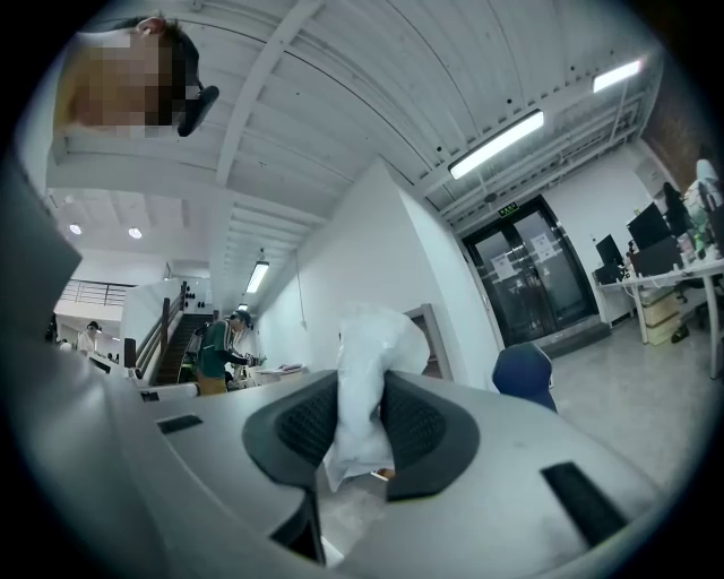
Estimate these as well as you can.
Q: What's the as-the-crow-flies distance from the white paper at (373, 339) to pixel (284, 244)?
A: 9.6 feet
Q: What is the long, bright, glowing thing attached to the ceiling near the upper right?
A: A ceiling light
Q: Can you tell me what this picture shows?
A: A fisheye view from a gripper holding a crumpled white item in a bright, white-walled workspace, with people, stairs, desks and a dark double door around it.
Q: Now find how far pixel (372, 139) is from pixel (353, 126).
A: 0.8 feet
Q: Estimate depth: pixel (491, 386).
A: 3.7 feet
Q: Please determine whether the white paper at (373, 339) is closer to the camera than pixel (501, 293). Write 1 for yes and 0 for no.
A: 1
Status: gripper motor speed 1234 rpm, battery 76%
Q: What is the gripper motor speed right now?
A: 1234 rpm
